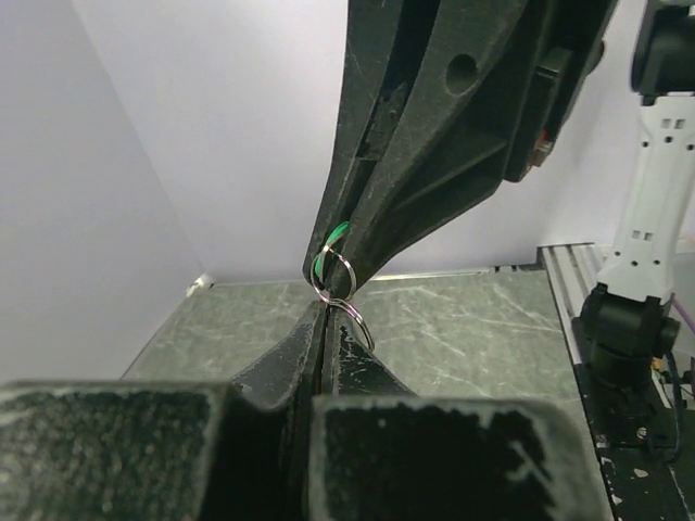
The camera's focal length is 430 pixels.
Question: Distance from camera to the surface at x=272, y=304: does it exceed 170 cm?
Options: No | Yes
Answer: No

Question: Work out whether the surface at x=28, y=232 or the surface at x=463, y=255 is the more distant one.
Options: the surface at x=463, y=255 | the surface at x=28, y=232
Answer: the surface at x=463, y=255

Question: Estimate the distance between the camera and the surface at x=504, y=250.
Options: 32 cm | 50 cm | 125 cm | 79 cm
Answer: 79 cm

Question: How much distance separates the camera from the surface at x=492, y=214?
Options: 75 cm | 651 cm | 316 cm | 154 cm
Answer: 75 cm

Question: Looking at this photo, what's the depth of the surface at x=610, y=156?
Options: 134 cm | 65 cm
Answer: 65 cm

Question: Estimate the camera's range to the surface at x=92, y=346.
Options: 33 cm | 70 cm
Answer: 70 cm

